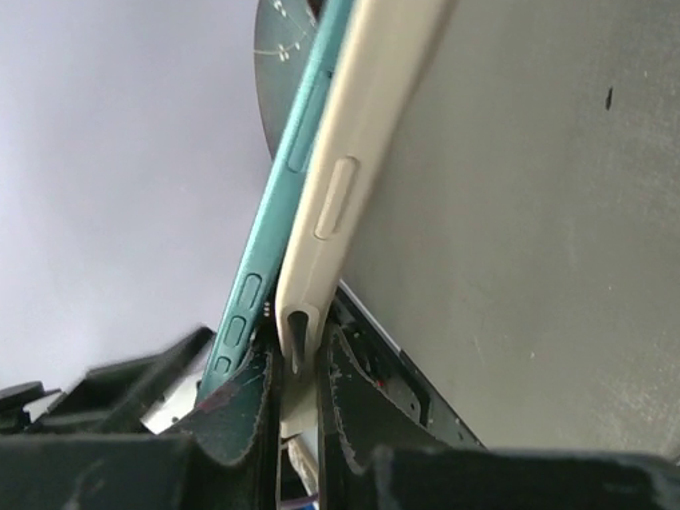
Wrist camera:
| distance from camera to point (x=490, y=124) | 27.3 cm |
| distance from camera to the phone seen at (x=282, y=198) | 9.9 cm |
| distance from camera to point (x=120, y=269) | 69.4 cm |
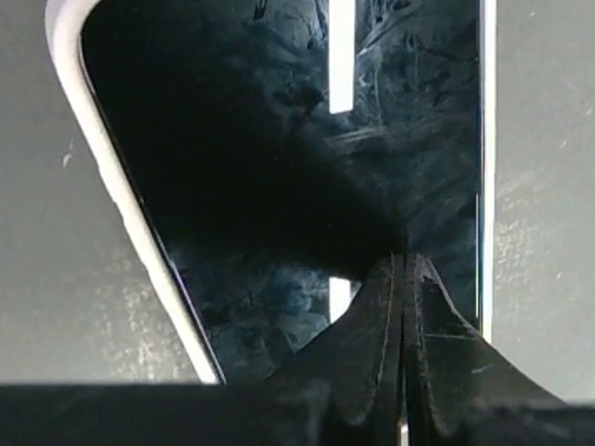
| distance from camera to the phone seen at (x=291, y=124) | 11.7 cm |
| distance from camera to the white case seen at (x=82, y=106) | 10.3 cm |
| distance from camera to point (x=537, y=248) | 18.9 cm |
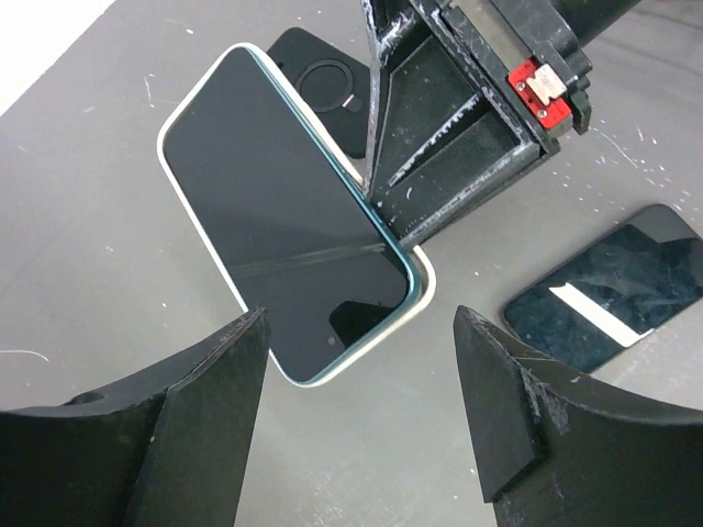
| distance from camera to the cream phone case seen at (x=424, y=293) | 15.7 cm |
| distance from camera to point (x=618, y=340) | 29.5 cm |
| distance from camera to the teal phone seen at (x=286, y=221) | 17.7 cm |
